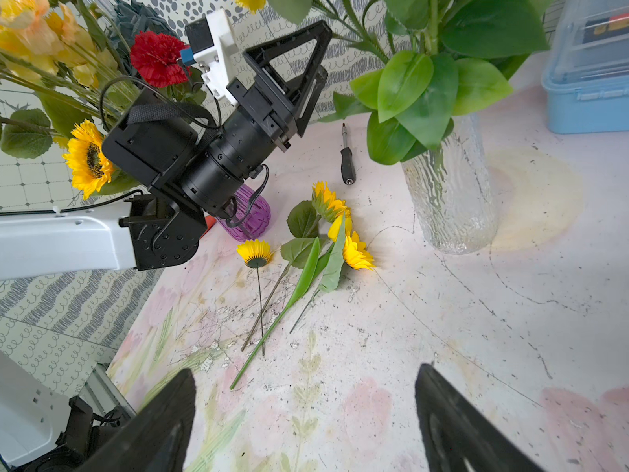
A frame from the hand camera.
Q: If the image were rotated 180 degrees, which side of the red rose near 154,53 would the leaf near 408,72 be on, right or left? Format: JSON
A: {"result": "left"}
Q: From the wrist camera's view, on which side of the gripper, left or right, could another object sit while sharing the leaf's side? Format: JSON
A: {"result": "right"}
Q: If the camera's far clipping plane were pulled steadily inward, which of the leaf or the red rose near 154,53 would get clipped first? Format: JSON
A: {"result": "the red rose"}
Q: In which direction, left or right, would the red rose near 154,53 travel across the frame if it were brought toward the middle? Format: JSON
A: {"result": "right"}
